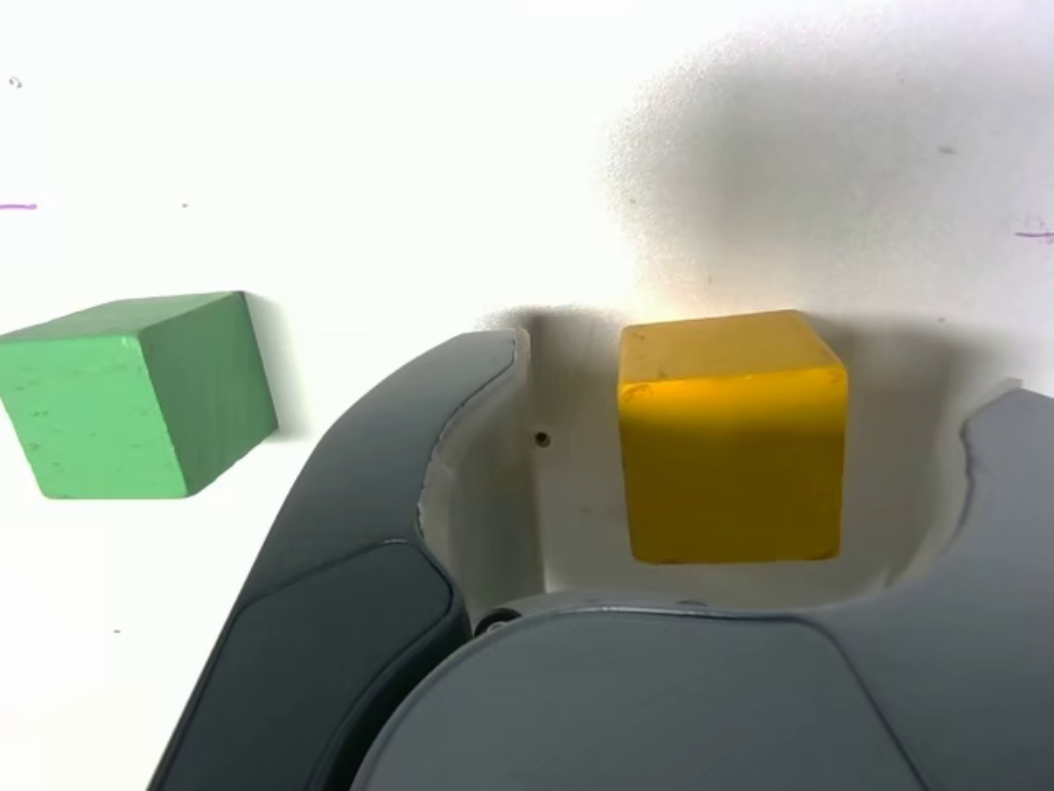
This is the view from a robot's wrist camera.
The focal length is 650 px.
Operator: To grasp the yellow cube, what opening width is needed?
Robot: I'd estimate 40mm.
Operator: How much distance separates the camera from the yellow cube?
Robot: About 116mm.
